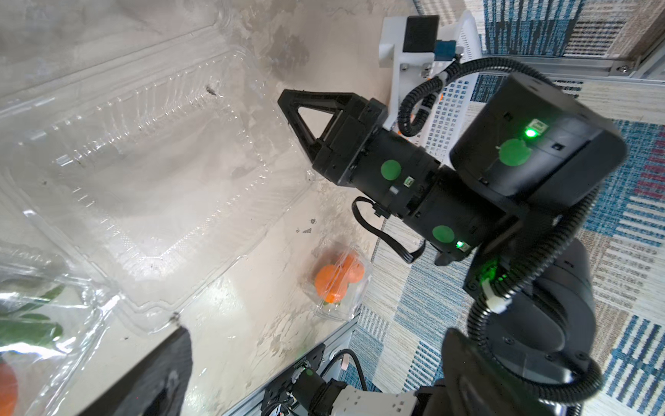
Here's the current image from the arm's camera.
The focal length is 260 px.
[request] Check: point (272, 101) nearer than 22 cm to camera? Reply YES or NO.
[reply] NO
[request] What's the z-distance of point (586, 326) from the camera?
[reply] 17.6 cm
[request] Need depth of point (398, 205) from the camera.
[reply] 21.4 cm
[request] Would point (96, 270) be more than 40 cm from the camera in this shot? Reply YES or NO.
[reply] NO
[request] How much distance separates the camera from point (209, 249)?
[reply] 28.8 cm
